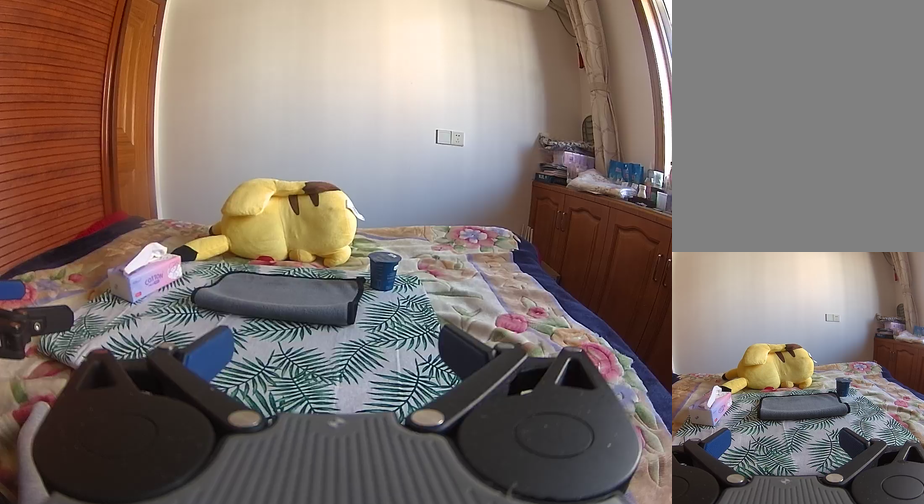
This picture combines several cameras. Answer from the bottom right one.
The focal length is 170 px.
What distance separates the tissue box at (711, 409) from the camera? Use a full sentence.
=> The tissue box at (711, 409) lies at roughly 0.414 m from the camera.
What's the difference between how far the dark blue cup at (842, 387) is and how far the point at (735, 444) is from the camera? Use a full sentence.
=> Depth-wise, the dark blue cup at (842, 387) exceeds the point at (735, 444) by 0.300 m.
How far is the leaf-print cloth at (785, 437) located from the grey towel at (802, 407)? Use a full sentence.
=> The direct distance between the leaf-print cloth at (785, 437) and the grey towel at (802, 407) works out to 0.161 m.
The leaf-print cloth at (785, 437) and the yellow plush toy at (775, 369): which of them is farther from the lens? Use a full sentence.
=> For the leaf-print cloth at (785, 437) versus the yellow plush toy at (775, 369), the deeper object is the yellow plush toy.
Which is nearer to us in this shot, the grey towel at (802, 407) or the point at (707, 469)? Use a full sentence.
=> Of the grey towel at (802, 407) and the point at (707, 469), the camera is closer to the point at (707, 469).
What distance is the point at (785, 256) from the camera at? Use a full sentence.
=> Relative to the camera, the point at (785, 256) sits at a depth of 1.473 m.
